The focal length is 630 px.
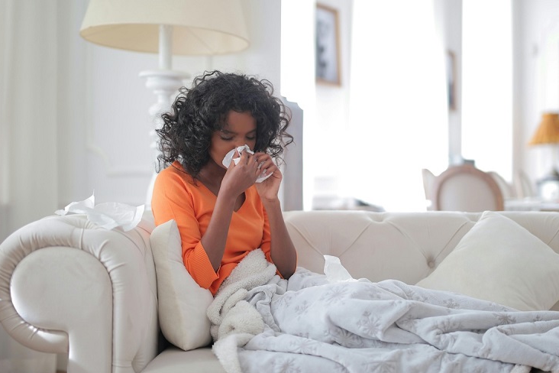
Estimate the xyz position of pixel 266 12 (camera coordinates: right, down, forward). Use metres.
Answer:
(-0.06, -0.80, 2.89)

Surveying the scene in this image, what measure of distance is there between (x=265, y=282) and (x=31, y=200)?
52.8 inches

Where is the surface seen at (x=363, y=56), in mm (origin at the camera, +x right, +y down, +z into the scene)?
(593, -917, 4452)

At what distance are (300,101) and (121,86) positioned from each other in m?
1.23

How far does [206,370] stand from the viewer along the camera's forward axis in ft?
4.31

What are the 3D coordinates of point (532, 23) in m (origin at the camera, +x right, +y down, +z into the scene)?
(3.11, -2.00, 7.72)

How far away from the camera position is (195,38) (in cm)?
263

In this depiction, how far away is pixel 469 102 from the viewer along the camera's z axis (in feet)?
22.9

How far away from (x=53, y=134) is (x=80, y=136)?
0.90ft

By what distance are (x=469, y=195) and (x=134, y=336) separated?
2.39 meters

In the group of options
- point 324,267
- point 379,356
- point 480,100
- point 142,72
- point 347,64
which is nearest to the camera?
point 379,356

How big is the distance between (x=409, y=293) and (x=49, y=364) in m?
1.73

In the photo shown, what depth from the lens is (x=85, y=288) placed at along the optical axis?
4.27ft

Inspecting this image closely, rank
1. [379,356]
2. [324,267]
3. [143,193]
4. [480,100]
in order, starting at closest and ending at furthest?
[379,356] → [324,267] → [143,193] → [480,100]

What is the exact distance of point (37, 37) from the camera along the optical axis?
261 cm

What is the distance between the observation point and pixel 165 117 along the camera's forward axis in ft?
6.14

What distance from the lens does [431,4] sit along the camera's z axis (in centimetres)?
546

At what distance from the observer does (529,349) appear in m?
1.30

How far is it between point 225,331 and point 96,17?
1.35m

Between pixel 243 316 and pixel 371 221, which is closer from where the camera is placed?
pixel 243 316

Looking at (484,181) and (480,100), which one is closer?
(484,181)

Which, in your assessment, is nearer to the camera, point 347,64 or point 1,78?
point 1,78

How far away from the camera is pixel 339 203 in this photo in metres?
4.29
